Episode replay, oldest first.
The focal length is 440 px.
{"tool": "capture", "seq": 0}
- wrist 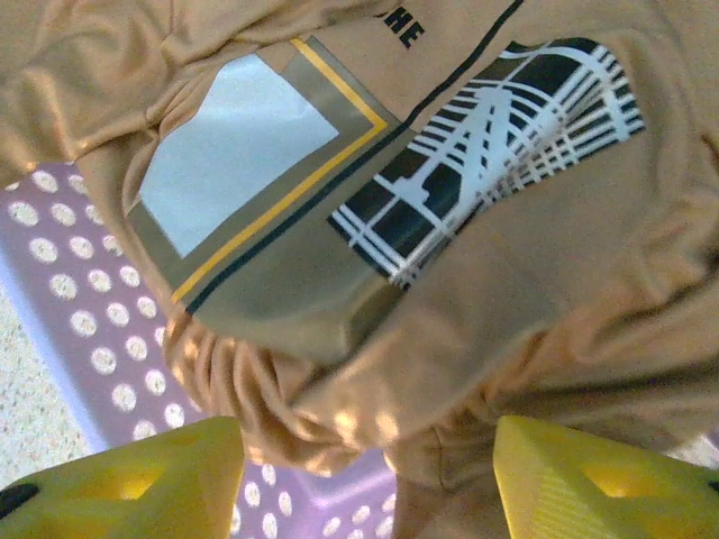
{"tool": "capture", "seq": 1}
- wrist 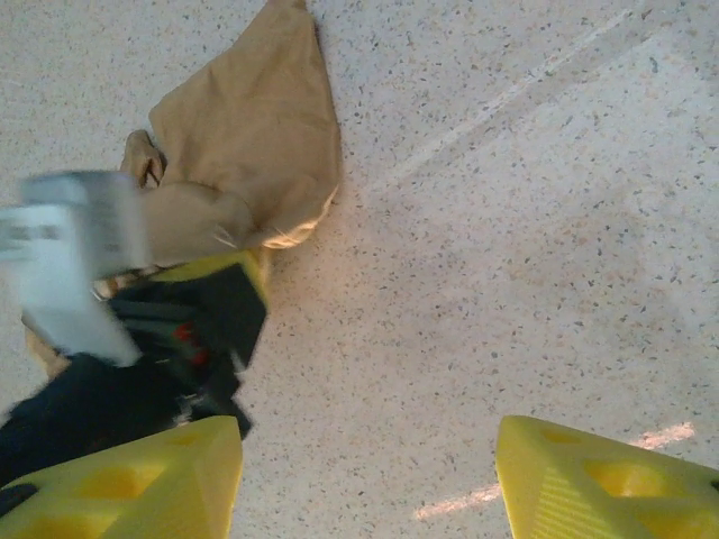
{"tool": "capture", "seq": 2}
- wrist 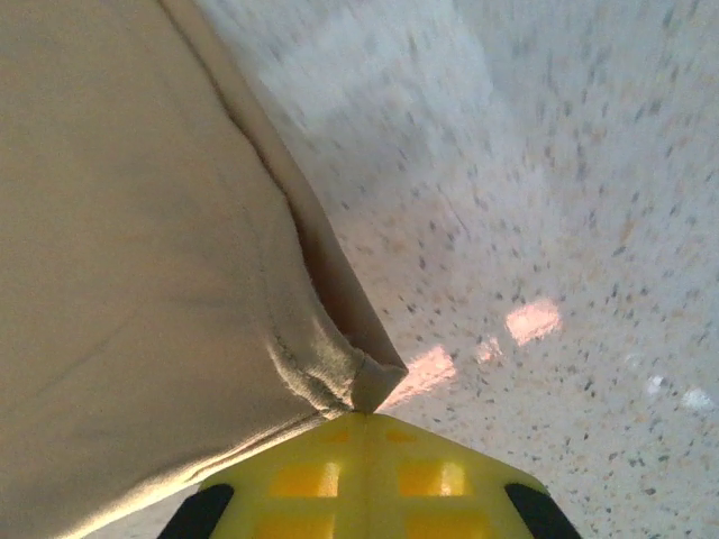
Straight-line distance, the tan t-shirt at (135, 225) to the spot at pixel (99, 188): 1.6 cm.
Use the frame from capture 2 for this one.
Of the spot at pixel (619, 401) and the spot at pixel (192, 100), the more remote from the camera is the spot at pixel (619, 401).
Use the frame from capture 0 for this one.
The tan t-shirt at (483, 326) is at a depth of 11.4 cm.
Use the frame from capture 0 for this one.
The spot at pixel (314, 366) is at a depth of 12.5 cm.
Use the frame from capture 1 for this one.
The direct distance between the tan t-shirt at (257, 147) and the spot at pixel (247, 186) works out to 2.9 cm.
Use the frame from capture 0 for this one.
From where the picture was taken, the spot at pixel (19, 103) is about 14.1 cm away.
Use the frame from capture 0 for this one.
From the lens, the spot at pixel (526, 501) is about 7.7 cm away.
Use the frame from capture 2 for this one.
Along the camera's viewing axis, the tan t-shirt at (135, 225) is 14.3 cm out.
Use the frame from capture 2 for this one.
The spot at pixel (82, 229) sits 14.4 cm from the camera.
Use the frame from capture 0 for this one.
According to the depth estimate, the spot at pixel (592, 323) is 11.8 cm from the camera.
